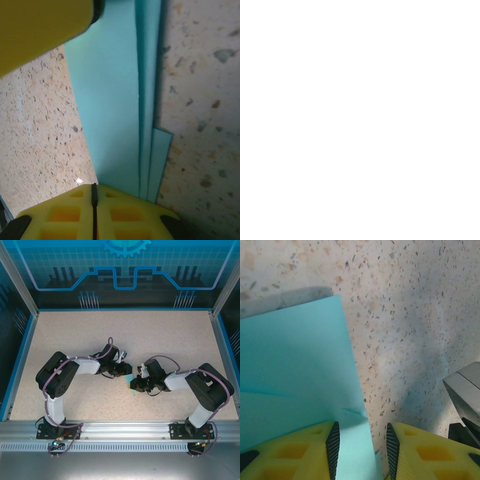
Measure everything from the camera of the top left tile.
Q1. Q: in the gripper's own frame, how should the end effector translate to align with the paper at (111, 100)? Report lengths in inches. Use signs: + is right and down.
A1. 0.2, -1.9

